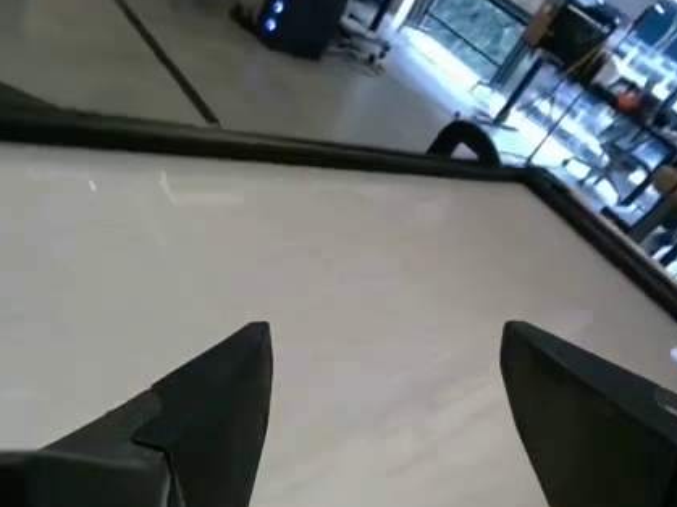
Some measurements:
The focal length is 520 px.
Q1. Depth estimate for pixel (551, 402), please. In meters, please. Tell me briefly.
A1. 0.084 metres, roughly.

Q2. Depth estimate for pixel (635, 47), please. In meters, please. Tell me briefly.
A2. 3.382 metres, roughly.

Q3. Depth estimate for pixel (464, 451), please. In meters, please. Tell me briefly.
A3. 0.300 metres, roughly.

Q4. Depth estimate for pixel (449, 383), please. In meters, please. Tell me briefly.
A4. 0.341 metres, roughly.

